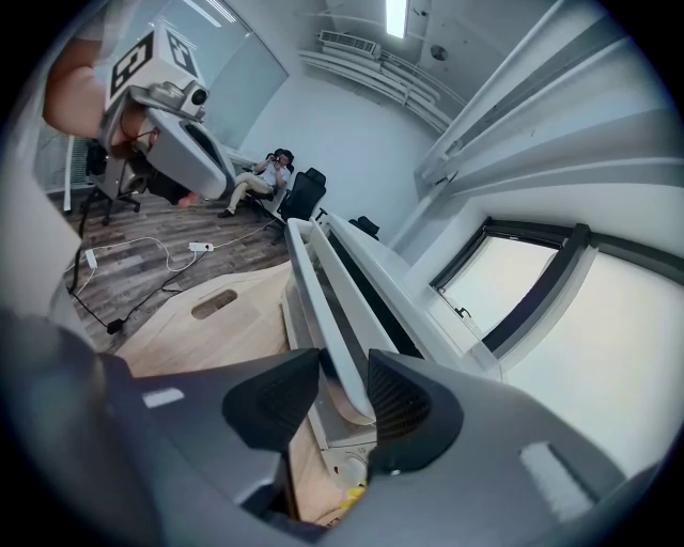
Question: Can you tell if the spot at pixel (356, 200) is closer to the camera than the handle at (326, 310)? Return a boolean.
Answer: false

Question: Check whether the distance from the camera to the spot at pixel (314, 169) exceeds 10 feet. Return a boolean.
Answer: false

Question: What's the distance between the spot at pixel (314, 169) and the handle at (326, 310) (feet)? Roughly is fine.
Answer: 8

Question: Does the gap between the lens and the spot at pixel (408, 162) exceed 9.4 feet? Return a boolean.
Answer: false

